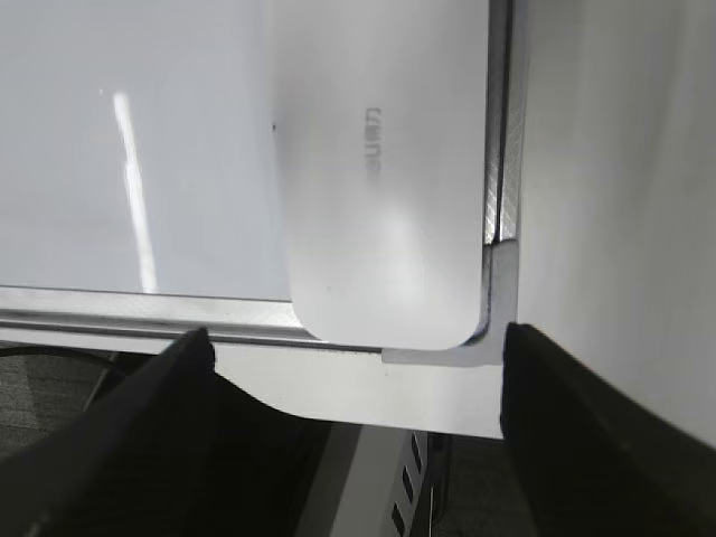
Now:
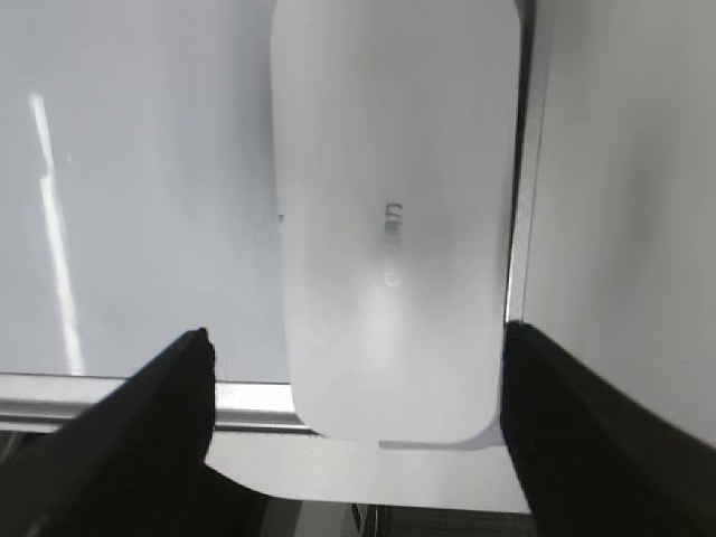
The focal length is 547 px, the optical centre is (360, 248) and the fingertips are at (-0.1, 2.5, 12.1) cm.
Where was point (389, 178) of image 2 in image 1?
[367, 80]
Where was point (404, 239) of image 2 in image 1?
[384, 144]
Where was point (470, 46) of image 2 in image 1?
out of view
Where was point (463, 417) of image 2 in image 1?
[451, 325]
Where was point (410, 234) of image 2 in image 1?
[389, 140]
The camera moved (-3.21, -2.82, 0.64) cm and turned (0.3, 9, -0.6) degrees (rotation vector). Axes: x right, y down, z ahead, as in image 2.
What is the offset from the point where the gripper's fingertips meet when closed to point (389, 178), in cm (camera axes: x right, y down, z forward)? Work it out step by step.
In image 1: (367, 80)
Lens distortion: small
Corrected for the turn = (367, 80) rotated by (-0.3, -9, 0.6) degrees = (282, 81)
Disparity in x = 282 - 389 = -107 px
Pixels from centre = 282 - 360 = -78 px
Depth = (focal length · move right - pixels from centre · move ahead) / disparity = (547 · (-3.21) - (-78) · 0.64) / (-107) = (-1755.87 - (-49.92)) / (-107) = -1705.95 / (-107) = 15.9 cm
Right of the camera = (x - centre x) · depth / focal length = (389 - 360) · 15.9 / 547 = 0.8 cm
Down from the camera = (y - centre y) · depth / focal length = (178 - 248) · 15.9 / 547 = -2.0 cm
From the fingertips = (right, down, depth) - fingertips = (0.8, -2.0, 15.9) - (-0.1, 2.5, 12.1) = (0.9, -4.5, 3.8) cm
If I closed now, would that point be between the fingertips? no
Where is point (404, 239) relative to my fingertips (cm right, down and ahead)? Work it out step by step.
In image 1: (384, 144)
Lens distortion: small
Corrected for the turn = (384, 144) rotated by (-0.3, -9, 0.6) degrees = (299, 146)
Disparity in x = 299 - 404 = -105 px
Pixels from centre = 299 - 360 = -61 px
Depth = (focal length · move right - pixels from centre · move ahead) / disparity = (547 · (-3.21) - (-61) · 0.64) / (-105) = (-1755.87 - (-39.04)) / (-105) = -1716.83 / (-105) = 16.4 cm
Right of the camera = (x - centre x) · depth / focal length = (404 - 360) · 16.4 / 547 = 1.3 cm
Down from the camera = (y - centre y) · depth / focal length = (239 - 248) · 16.4 / 547 = -0.3 cm
From the fingertips = (right, down, depth) - fingertips = (1.3, -0.3, 16.4) - (-0.1, 2.5, 12.1) = (1.4, -2.8, 4.3) cm
If I closed now, would that point be between the fingertips? no
